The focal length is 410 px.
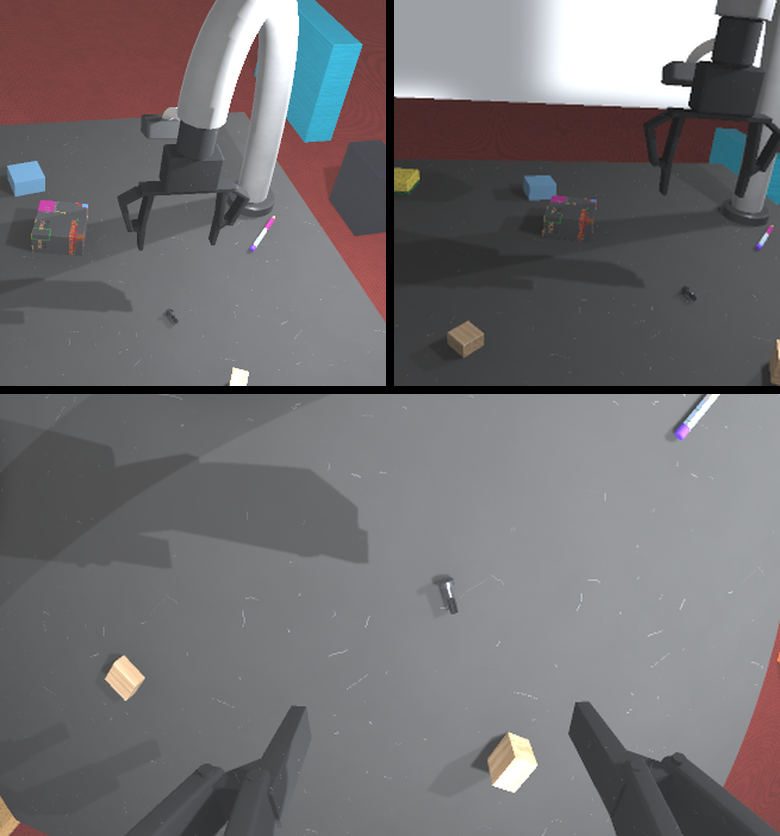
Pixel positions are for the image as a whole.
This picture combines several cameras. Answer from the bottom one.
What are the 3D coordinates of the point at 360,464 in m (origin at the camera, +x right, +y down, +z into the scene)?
(-0.020, -0.097, 0.252)

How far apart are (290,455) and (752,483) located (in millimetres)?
362

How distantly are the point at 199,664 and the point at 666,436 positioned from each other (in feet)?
1.326

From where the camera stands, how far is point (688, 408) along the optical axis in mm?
215

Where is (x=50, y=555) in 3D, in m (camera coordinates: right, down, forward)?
(-0.323, -0.053, 0.291)

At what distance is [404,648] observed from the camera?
0.296 meters

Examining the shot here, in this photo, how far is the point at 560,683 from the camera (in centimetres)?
29.8

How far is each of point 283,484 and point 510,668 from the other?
21.0 cm

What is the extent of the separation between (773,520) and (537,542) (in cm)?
23.2

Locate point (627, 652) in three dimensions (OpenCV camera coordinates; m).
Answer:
(0.188, 0.031, 0.285)

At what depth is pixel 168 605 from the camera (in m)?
0.298

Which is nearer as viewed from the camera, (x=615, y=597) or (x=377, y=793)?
(x=615, y=597)

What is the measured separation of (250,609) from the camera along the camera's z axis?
0.294 metres

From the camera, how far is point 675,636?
0.277 m

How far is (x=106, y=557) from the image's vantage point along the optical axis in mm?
288

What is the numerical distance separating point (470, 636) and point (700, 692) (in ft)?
0.765

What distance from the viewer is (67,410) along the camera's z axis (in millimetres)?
244

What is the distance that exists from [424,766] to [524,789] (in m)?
0.098

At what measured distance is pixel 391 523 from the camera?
26.5 cm
